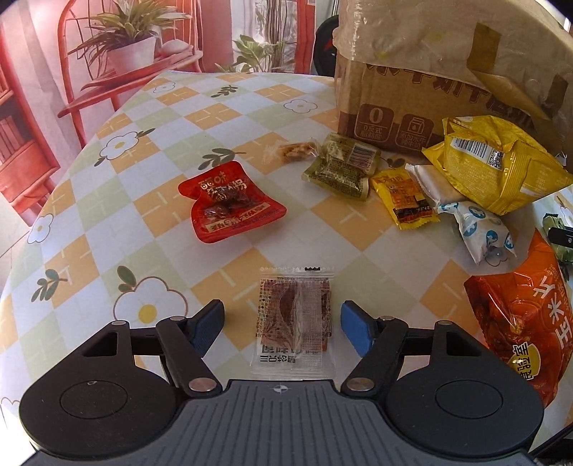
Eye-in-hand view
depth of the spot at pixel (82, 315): 156 millimetres.
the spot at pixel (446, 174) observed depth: 201 millimetres.
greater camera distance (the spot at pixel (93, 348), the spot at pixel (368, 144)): The spot at pixel (368, 144).
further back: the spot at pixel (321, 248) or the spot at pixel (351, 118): The spot at pixel (351, 118).
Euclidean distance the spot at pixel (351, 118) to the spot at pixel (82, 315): 297 millimetres.
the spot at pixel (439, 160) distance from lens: 205 millimetres.
